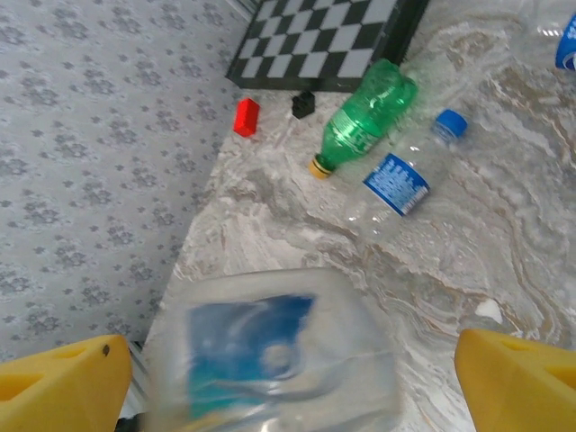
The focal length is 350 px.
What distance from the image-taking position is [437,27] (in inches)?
17.17

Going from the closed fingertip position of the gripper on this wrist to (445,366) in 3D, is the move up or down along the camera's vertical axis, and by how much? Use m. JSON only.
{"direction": "down", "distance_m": 0.101}

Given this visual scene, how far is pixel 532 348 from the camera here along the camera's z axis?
7.7 cm

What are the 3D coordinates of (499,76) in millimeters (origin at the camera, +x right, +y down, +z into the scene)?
(220, -146, 365)

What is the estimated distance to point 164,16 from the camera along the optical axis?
623mm

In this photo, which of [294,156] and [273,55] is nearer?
[294,156]

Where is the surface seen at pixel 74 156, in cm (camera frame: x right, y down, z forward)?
(-35.0, -9.8, 56.7)

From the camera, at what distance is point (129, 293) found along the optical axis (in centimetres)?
66.8

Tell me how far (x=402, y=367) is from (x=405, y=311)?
0.174ft

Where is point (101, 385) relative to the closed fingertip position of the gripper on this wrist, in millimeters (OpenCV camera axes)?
(-45, 4, -12)

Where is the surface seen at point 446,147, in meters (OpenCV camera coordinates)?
(0.171, -0.075, 0.379)

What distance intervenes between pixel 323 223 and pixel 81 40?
0.475 metres

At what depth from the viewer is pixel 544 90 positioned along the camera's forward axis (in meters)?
0.332

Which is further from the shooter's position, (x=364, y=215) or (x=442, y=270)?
(x=364, y=215)

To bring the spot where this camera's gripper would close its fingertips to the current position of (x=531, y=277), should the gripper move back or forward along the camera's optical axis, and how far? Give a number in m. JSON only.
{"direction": "forward", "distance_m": 0.200}

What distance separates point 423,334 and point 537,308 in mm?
98

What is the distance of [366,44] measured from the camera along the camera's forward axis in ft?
1.479

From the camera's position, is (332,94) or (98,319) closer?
(332,94)

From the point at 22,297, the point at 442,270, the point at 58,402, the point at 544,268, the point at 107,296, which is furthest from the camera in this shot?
the point at 107,296

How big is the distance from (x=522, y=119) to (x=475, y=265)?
149 mm

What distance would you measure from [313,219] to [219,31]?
47.2 cm

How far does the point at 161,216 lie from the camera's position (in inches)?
27.06

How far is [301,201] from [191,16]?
0.438 metres

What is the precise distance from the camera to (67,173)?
56.4cm

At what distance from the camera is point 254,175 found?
0.590 metres

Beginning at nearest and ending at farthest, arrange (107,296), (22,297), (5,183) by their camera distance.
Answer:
(5,183), (22,297), (107,296)

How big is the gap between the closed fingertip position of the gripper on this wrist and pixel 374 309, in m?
0.304
